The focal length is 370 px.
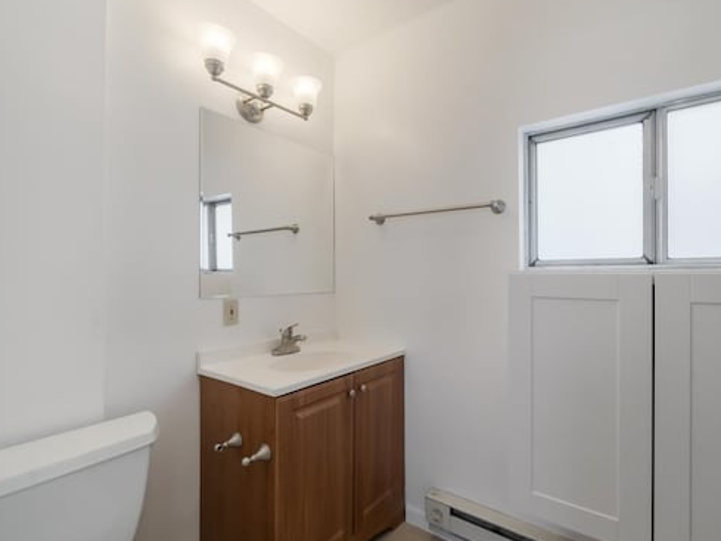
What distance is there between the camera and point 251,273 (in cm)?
174

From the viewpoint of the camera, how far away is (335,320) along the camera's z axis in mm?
2125

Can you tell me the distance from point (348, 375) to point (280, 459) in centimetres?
39

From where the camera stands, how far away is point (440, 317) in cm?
170

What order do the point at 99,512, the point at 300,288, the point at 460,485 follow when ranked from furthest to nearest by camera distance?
the point at 300,288 > the point at 460,485 > the point at 99,512

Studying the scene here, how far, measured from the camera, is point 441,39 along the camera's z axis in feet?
5.63

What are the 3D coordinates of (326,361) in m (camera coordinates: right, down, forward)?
(-0.14, 0.41, 1.66)

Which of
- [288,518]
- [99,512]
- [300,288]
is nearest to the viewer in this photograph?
[99,512]

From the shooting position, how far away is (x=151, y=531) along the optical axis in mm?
1397

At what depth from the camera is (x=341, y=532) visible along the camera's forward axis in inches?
58.3

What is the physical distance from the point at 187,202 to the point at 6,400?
81cm

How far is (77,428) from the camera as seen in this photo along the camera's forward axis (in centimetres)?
120

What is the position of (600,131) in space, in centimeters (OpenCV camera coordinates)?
(99, -57, 144)

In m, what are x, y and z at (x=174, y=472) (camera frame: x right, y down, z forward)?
(-0.70, 0.77, 1.47)

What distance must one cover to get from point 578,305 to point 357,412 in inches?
37.5

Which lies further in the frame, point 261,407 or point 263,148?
point 263,148

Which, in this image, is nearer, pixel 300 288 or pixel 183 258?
pixel 183 258

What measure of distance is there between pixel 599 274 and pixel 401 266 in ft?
3.00

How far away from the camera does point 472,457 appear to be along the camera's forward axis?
1.61 metres

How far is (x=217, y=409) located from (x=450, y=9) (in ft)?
6.57

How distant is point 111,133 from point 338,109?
1.18 m

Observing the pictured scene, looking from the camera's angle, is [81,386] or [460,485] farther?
[460,485]

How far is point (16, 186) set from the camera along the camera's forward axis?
3.62 ft
